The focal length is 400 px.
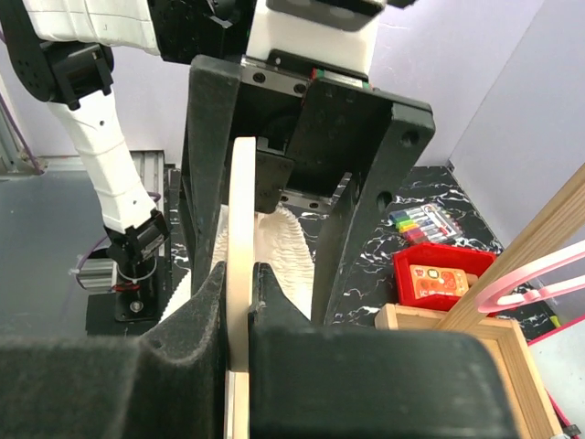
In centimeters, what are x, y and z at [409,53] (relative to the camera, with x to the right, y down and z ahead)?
(23.6, -33.7, 82.4)

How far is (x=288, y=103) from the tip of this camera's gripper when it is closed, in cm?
9.1

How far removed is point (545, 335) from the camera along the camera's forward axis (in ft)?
2.248

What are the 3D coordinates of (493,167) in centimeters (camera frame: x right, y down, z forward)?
(45.9, -11.8, 94.2)

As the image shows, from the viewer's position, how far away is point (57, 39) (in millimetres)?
367

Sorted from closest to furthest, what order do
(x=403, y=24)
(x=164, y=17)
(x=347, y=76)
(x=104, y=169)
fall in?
(x=347, y=76) < (x=164, y=17) < (x=104, y=169) < (x=403, y=24)

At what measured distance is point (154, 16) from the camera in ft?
0.894

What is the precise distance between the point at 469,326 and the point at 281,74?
60.3cm

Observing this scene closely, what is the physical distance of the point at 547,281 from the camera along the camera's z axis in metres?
0.833

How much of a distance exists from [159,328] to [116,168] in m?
0.476

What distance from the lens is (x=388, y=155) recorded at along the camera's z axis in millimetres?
190

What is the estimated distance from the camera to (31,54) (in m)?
0.380

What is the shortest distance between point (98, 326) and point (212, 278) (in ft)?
1.878

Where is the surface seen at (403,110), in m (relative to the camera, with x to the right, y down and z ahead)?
(0.051, -0.050, 0.187)

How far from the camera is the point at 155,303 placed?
63.6 centimetres

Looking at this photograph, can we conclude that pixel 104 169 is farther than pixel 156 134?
No

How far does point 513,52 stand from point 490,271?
0.568 meters

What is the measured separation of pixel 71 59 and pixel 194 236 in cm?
31.4

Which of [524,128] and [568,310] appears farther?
[524,128]

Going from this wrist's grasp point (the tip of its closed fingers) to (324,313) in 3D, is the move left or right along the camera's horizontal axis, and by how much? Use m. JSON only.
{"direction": "right", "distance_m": 0.035}

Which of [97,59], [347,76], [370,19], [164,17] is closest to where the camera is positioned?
[370,19]

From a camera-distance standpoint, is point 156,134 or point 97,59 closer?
point 97,59

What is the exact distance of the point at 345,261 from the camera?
0.656 ft

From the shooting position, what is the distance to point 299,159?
0.710ft

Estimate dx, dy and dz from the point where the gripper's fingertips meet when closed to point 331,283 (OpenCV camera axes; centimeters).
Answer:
(3.8, 1.3, 5.5)

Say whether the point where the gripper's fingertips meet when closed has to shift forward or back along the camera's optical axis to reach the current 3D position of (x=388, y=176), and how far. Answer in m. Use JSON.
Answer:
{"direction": "forward", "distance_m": 0.048}
